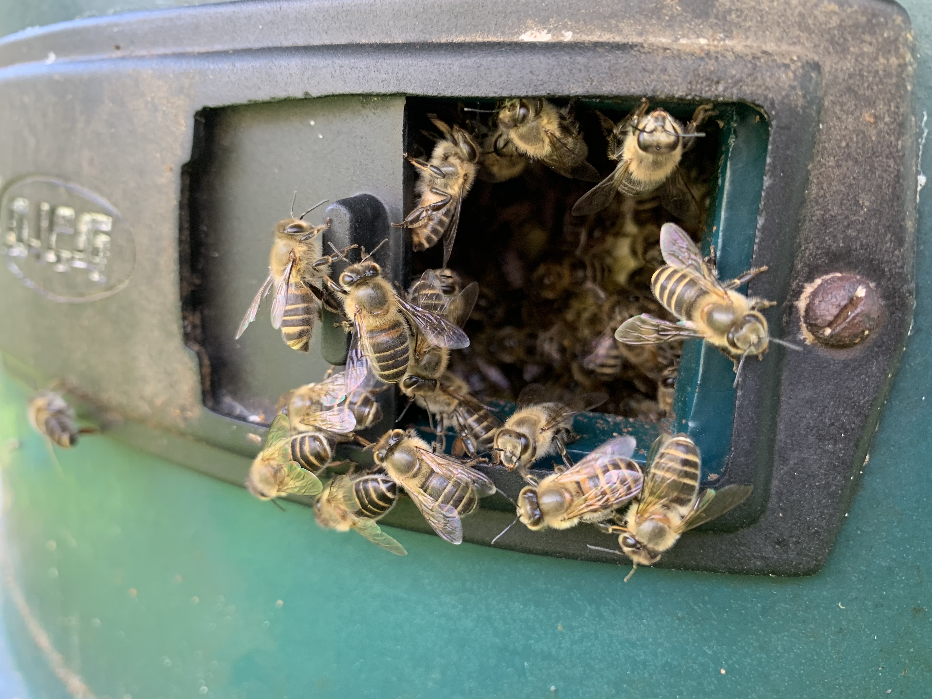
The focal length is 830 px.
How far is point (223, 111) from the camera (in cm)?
8.3
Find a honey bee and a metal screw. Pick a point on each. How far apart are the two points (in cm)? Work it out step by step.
Honey bee: at (701, 305), depth: about 7.4 cm
Metal screw: at (841, 309), depth: about 7.0 cm
Difference across the image: about 1.1 cm
Depth difference = 7.4 - 7.0 = 0.4 cm
Distance = sqrt(difference across the image^2 + depth difference^2) = sqrt(1.1^2 + 0.4^2) = 1.2 cm
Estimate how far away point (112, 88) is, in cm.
8.6
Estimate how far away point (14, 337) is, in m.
0.101
